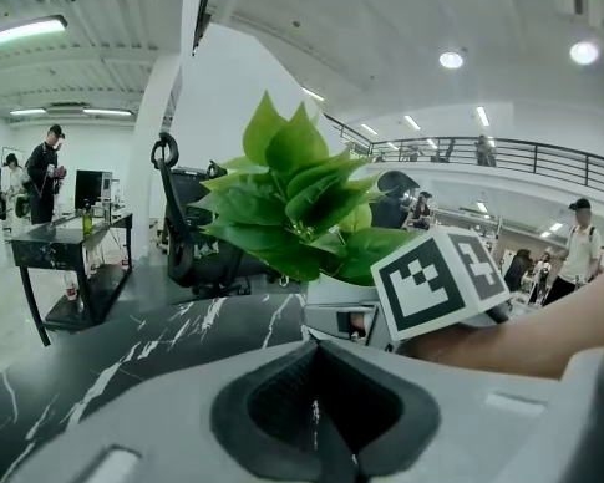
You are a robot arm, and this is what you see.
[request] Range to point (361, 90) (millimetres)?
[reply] 5312mm or so.
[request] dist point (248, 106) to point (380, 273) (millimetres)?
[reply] The distance is about 3506mm.
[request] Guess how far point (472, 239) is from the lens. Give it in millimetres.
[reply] Approximately 129mm.
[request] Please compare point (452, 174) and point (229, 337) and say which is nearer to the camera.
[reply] The closer one is point (229, 337).
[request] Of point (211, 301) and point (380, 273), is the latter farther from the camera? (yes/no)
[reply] No
